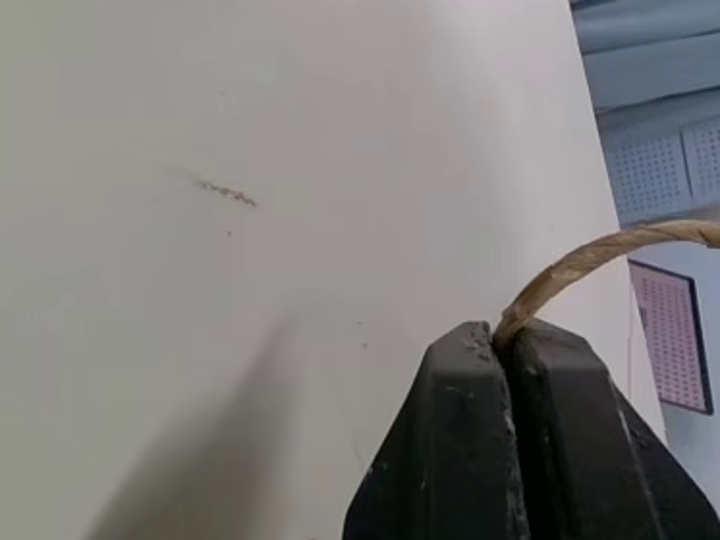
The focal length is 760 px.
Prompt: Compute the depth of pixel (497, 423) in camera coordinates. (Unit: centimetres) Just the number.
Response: 7.1

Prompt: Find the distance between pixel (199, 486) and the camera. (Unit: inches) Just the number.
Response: 4.0

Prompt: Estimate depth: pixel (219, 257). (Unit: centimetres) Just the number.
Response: 11.5

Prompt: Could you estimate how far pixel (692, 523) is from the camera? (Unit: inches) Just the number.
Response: 2.4

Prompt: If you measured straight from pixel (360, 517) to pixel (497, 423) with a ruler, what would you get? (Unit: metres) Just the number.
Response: 0.015

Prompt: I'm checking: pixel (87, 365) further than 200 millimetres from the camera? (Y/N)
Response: N

